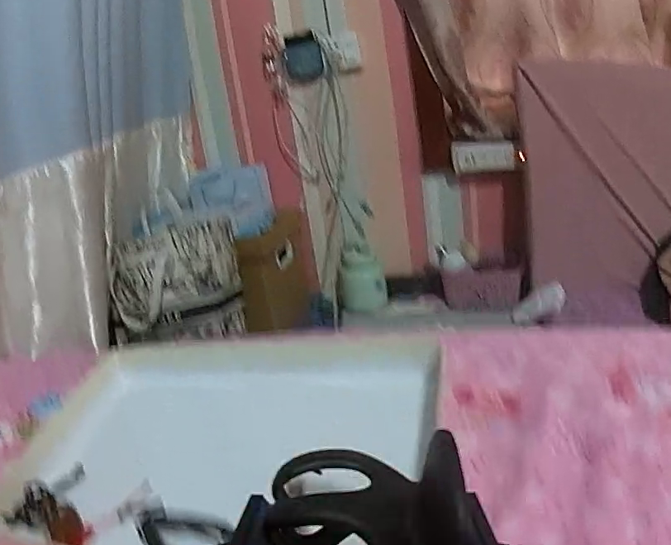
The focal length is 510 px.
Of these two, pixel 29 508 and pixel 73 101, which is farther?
pixel 73 101

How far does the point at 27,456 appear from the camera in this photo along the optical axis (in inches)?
13.46

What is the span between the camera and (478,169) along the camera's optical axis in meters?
1.13

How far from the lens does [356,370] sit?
1.391ft

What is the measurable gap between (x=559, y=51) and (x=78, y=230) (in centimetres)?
104.8

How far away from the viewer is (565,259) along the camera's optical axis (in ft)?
3.44

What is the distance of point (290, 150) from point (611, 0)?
854 millimetres

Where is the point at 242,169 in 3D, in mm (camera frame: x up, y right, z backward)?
(258, -228, -1230)

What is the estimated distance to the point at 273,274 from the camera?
3.650 feet

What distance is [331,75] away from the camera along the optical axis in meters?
1.14

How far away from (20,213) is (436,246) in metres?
0.93

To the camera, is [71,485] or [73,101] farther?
[73,101]

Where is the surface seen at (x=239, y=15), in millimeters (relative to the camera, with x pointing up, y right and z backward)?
(637, -234, -1115)

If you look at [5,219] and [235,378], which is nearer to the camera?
[235,378]

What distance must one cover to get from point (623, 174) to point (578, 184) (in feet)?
0.37

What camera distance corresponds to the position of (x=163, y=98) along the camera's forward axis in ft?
3.79

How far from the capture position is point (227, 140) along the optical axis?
1241 mm
